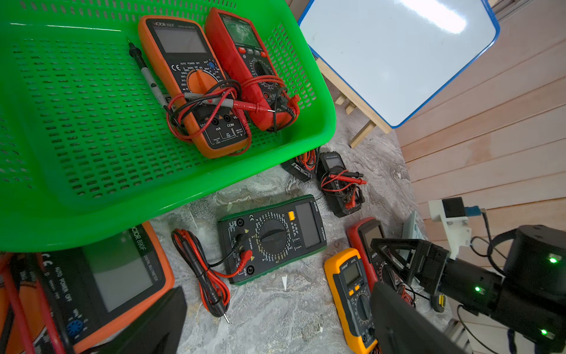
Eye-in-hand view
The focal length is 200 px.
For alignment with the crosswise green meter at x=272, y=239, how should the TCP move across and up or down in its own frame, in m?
left: 0.01m, down: 0.09m

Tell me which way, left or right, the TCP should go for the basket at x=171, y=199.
left

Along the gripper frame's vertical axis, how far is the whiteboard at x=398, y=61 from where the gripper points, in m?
up: 0.11m

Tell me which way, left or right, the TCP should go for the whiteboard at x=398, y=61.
right

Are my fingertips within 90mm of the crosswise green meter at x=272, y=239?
no

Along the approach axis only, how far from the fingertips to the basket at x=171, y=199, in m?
0.06m

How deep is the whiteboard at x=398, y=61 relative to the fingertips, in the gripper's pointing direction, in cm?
34cm

